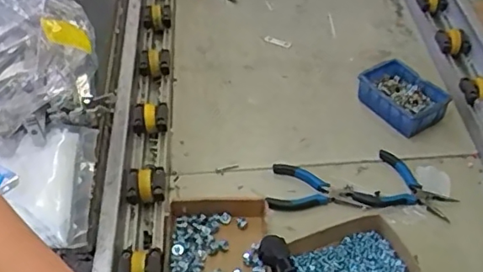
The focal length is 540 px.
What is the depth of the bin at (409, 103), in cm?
92.9
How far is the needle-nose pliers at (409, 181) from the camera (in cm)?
81.9
